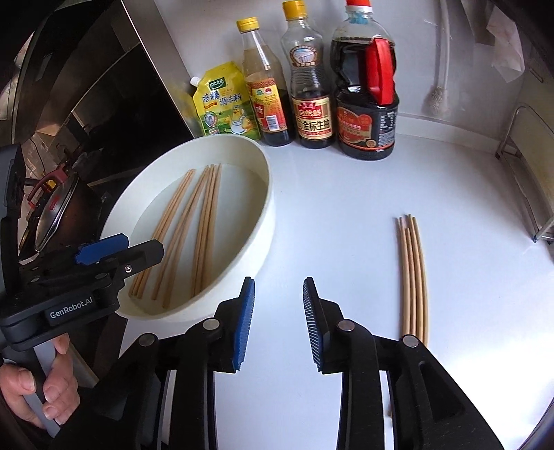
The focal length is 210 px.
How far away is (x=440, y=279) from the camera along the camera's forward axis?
193 mm

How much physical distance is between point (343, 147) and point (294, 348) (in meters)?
0.304

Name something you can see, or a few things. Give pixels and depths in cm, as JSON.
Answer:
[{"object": "loose chopsticks", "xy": [412, 273], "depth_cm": 20.3}]

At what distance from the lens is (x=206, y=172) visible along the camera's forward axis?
336 millimetres

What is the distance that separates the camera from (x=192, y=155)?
331mm

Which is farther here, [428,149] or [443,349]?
[428,149]

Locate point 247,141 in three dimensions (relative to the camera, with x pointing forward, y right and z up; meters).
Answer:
(0.269, -0.043, 0.129)

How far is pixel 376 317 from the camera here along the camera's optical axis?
195mm

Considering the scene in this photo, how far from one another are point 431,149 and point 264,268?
14.40 inches

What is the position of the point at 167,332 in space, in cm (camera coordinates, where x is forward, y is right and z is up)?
(23.4, -14.8, -12.9)

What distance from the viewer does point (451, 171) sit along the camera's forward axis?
0.262 meters

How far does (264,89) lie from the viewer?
0.271 metres

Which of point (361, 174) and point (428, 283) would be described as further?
point (361, 174)

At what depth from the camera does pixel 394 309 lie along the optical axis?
193mm

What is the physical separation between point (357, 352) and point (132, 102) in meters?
0.515

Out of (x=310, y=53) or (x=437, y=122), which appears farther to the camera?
(x=437, y=122)

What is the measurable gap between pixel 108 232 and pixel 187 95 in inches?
11.82

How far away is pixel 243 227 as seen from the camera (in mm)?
263
